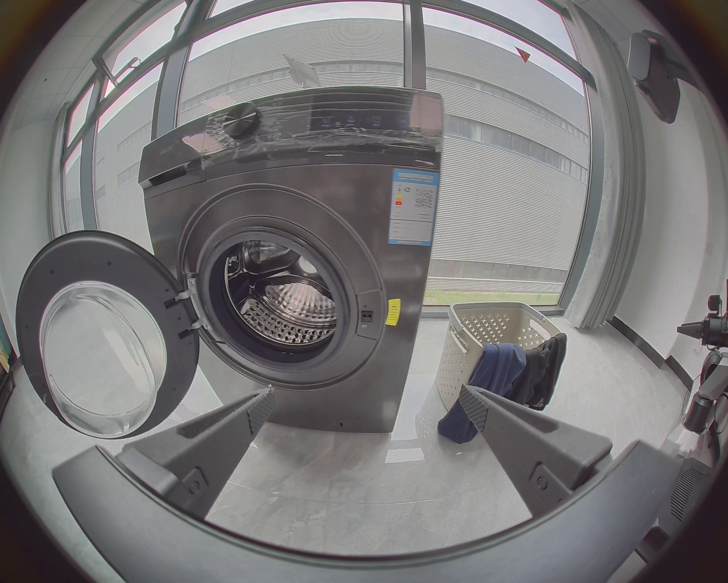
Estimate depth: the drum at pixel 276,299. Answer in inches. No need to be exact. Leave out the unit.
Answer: 27
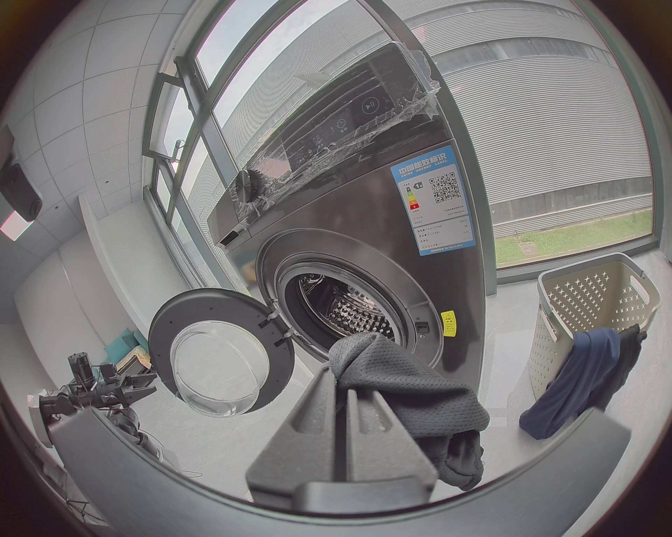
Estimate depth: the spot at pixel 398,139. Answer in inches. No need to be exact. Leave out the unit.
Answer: 6
